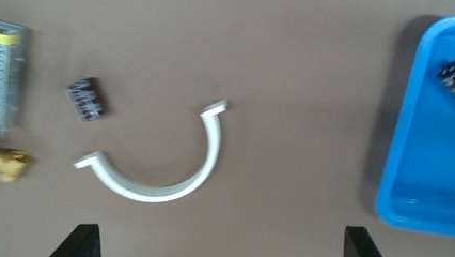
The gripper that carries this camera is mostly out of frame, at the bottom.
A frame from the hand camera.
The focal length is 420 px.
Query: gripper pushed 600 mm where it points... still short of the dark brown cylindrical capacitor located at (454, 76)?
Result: Nope.
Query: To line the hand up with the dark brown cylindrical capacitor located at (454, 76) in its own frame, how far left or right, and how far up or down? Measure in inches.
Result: right: 9.5 and up: 2.1
